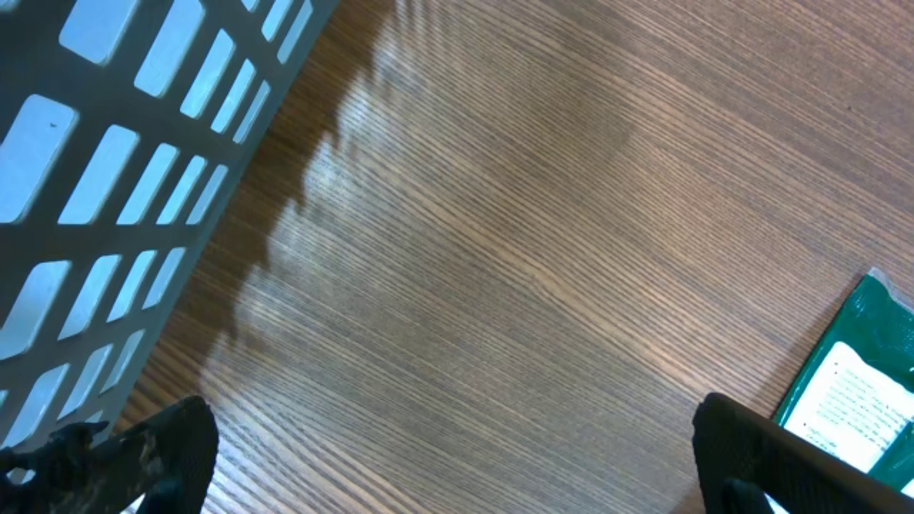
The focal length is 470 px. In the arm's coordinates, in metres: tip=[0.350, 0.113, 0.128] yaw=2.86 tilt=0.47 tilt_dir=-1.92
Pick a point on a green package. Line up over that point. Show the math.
Green package: at (846, 409)
Going straight down, the gripper lands at: (447, 327)
Gap right in the image ~ 0.205 m
Gap up in the image ~ -0.040 m
Image right, in the arm's axes = (cos(yaw), sin(yaw)) = (cos(2.86), sin(2.86)) = (-0.961, 0.278)
Image up, in the arm's axes = (-sin(yaw), cos(yaw)) = (-0.278, -0.961)
Move = gap right * image right + gap up * image up = 0.205 * (-0.961, 0.278) + (-0.040) * (-0.278, -0.961) = (-0.186, 0.095) m
New position = tip + move = (0.350, 0.113) + (-0.186, 0.095) = (0.164, 0.208) m
Length of the move = sqrt((-0.186)**2 + 0.095**2) = 0.209 m
Lined up before the move (within 0.02 m)? 0.209 >= 0.02, so no
